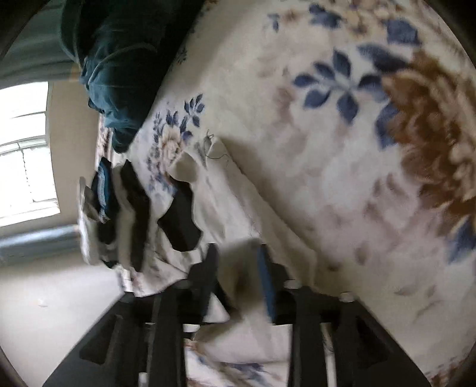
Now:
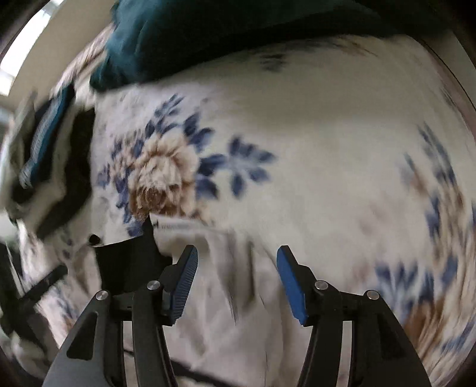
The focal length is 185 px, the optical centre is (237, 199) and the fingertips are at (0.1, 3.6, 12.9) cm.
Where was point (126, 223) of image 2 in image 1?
[170, 193]
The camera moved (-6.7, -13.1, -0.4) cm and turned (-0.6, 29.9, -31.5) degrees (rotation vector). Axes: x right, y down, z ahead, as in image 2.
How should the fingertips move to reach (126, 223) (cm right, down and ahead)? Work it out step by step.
Match in image 1: (170, 193)
Lens distortion: noticeable, but triangulation still works here
With the camera's turn undone = (170, 193) rotated by (0.6, -29.9, 31.5) degrees = (48, 106)
Shift in y = 106 − 223 = -117 px
Pixels from centre = 106 − 199 = -93 px
Depth = (focal length × move down − pixels from centre × move ahead) ÷ shift = (185 × (-13.1) − (-93) × (-0.4)) ÷ (-117) = (-2423.5 − 37.2) ÷ (-117) = -2460.7 ÷ (-117) = 21.0 cm
Right of the camera ≈ -14.5 cm
Down from the camera ≈ 3.2 cm
Offset = (right, down, depth) − fingertips = (-14.5, 3.2, 21.0) − (0.1, 3.6, 12.9) = (-14.6, -0.4, 8.1) cm
If I closed now, would that point be between the fingertips? no
